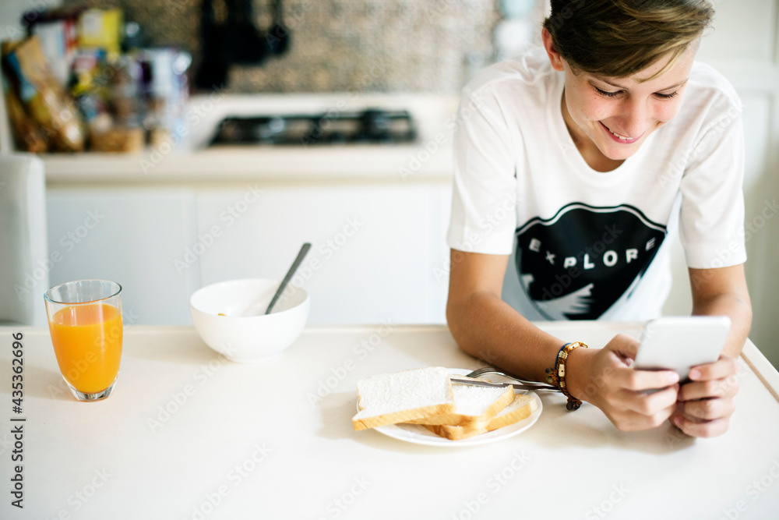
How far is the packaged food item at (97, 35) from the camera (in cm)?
225.6
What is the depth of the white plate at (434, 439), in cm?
76.1
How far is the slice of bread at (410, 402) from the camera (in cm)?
79.9
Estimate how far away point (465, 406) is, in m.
0.79
